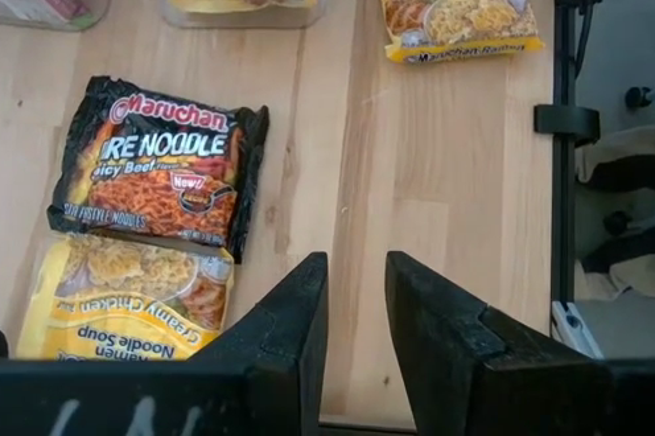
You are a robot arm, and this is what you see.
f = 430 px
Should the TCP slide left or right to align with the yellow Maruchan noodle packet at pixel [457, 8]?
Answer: Right.
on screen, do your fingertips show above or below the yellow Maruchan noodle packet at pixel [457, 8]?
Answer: Below.
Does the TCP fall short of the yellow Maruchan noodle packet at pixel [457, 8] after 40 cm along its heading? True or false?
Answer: False.
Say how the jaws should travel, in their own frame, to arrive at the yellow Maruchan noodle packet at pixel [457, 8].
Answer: 10.0 cm to the right, 8.6 cm up, 28.5 cm forward.
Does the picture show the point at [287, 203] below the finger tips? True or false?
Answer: False.
